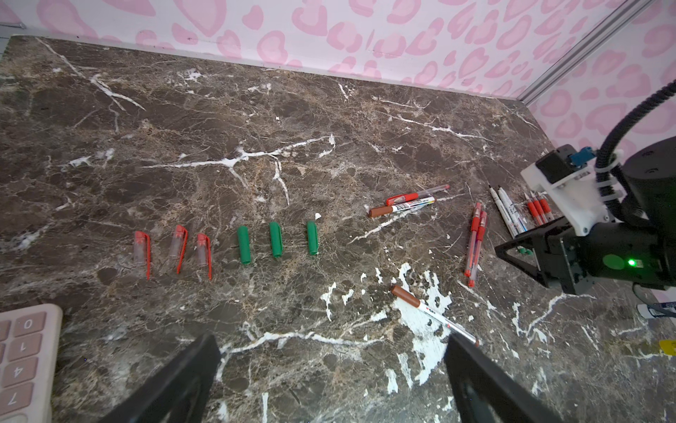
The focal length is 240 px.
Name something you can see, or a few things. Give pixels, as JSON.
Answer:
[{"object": "calculator", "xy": [22, 359]}]

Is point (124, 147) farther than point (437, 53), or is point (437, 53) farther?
point (437, 53)

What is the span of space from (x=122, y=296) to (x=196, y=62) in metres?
0.34

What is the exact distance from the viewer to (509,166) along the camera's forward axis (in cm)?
55.3

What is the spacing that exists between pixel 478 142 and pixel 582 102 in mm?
373

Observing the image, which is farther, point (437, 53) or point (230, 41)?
point (437, 53)

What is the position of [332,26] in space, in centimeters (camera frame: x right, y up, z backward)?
(0.7, 32.4, -44.5)

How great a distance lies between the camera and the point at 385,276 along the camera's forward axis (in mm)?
337

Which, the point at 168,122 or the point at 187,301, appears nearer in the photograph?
the point at 187,301

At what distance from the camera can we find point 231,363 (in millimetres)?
243

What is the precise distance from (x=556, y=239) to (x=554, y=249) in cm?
1.3

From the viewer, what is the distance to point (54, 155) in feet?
0.89

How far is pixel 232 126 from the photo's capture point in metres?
0.36

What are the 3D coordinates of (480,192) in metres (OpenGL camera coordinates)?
(0.307, 0.035, -0.480)

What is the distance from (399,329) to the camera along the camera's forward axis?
1.022 ft

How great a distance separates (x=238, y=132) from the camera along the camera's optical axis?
1.182ft

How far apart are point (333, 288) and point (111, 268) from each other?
0.24 metres

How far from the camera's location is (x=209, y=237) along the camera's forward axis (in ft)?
0.94
